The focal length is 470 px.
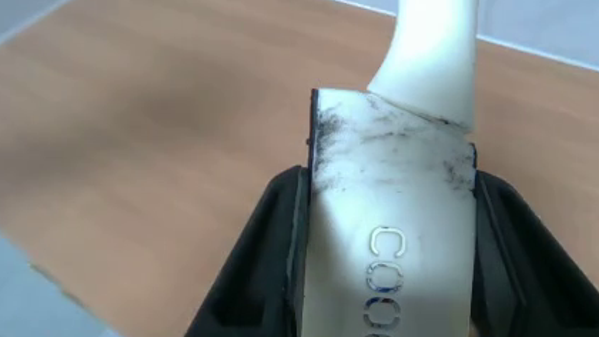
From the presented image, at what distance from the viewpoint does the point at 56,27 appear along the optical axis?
100.9 cm

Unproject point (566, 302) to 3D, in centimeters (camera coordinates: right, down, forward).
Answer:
(5.1, 2.5, 8.2)

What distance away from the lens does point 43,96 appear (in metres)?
0.849

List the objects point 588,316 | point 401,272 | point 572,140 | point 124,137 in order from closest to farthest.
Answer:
point 588,316
point 401,272
point 572,140
point 124,137

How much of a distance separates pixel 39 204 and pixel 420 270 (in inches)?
26.28

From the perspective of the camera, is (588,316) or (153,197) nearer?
(588,316)

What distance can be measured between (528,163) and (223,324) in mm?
506

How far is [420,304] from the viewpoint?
0.365ft

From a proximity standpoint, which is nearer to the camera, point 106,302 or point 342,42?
point 106,302

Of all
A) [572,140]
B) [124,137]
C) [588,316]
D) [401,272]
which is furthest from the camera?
[124,137]

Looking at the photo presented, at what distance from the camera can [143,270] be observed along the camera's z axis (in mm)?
545

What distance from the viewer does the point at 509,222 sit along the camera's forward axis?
101 millimetres

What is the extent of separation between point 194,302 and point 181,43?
0.514 m

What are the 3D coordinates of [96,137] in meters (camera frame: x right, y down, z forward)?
(-0.297, -0.044, 0.733)

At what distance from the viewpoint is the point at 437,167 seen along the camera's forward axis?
11.7 cm

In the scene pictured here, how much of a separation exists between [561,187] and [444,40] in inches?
17.23

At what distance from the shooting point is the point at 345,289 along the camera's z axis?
116 mm

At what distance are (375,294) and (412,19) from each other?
0.238ft

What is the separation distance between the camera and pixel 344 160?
0.402 feet

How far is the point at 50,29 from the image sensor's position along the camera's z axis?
1.007 meters

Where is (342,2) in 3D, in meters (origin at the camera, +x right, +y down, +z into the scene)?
(0.077, -0.285, 0.815)

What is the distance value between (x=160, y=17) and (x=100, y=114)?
264mm

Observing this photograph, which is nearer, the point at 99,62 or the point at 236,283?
the point at 236,283
